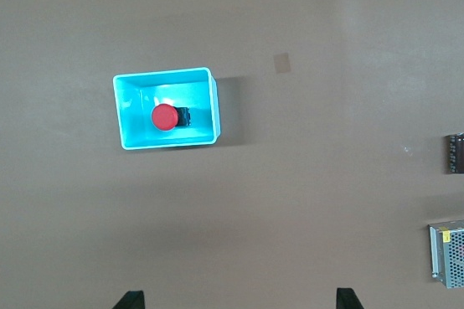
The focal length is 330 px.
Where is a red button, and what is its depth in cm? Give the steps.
Pixel: (164, 115)
Edges: (164, 104), (164, 130)
Apparent size = 130 - 104 = 26 px
Actual size ≈ 3.6 cm
Distance = focal length * actual size / apparent size = 330 * 3.6 / 26 = 45.7 cm
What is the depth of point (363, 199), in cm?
54.3
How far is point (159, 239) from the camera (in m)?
0.577
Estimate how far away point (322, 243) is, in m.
0.559
